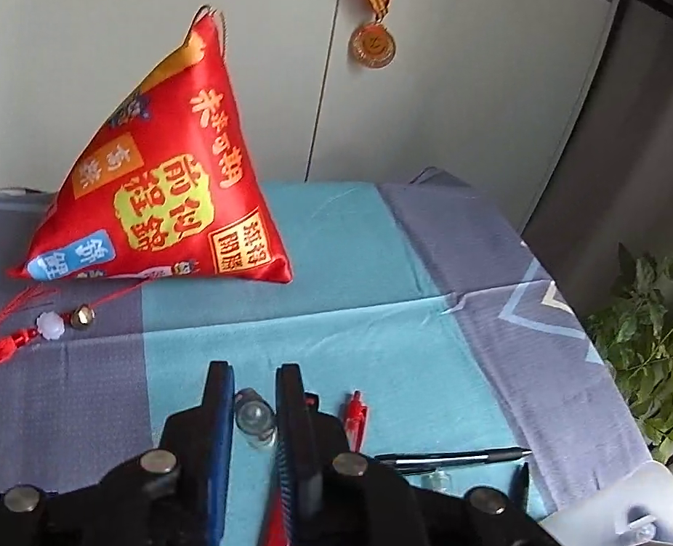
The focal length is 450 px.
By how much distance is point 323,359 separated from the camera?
0.319 meters

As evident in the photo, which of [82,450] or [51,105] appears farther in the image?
[51,105]

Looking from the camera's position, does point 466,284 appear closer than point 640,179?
Yes

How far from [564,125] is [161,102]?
80.0cm

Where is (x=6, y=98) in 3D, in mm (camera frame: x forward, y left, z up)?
(458, 448, 248)

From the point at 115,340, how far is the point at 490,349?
29.7 cm

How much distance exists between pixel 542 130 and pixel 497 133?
0.112 m

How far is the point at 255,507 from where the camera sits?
23.2cm

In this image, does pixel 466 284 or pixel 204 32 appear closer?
pixel 204 32

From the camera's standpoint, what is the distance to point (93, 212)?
24.1cm

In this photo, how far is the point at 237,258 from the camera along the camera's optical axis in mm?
318

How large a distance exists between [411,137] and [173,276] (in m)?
0.508

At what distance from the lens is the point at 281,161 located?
0.681 metres

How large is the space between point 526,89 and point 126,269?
0.717m

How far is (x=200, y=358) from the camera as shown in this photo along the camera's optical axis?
11.53 inches

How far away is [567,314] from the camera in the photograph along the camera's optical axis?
1.357 ft

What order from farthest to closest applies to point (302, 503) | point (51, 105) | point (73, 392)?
point (51, 105), point (73, 392), point (302, 503)

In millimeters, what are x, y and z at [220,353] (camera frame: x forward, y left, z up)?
(300, 80, -56)

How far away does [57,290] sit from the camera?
29.6 cm

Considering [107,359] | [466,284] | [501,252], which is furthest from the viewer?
[501,252]

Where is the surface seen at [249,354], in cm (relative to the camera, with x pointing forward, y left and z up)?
(30.6, 6.0, -5.8)

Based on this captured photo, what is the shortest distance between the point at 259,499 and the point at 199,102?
25.0 centimetres

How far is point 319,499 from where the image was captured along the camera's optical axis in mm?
71
